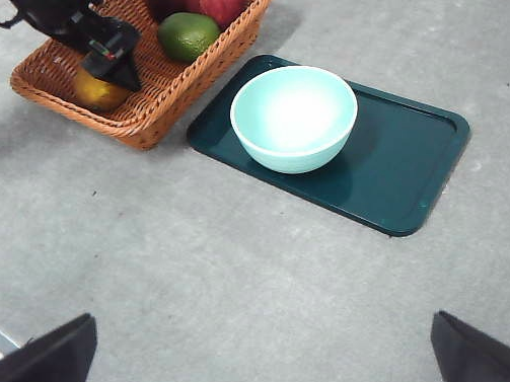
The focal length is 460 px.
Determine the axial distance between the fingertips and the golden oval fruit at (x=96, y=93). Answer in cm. 40.2
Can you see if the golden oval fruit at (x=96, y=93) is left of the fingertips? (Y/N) Y
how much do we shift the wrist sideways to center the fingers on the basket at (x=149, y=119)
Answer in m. 0.110 left
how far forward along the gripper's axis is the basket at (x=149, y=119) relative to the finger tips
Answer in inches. 13.5
